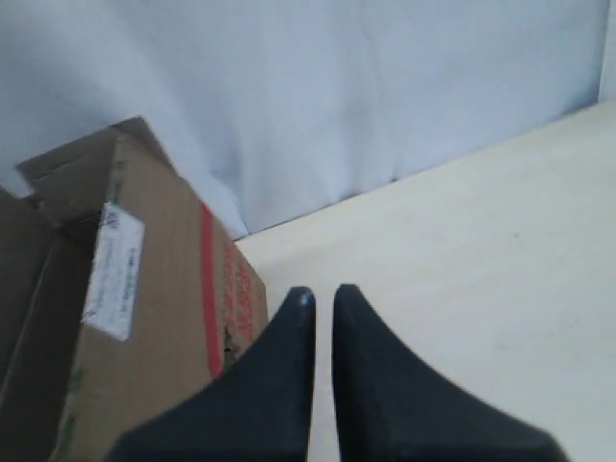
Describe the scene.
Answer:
A brown cardboard box with open flaps, a white label and a red stripe stands at the left on a pale, mostly empty surface. Dark gripper fingers reach in from the bottom edge. A pale, curtain-like backdrop runs behind the surface.
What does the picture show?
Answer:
A gripper's dark fingers over a pale surface, with an open brown cardboard box to the left.
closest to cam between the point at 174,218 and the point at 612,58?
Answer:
the point at 174,218
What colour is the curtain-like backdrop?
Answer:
Pale bluish white
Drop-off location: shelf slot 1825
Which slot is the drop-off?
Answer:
Slot 1825
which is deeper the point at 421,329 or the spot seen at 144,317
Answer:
the point at 421,329
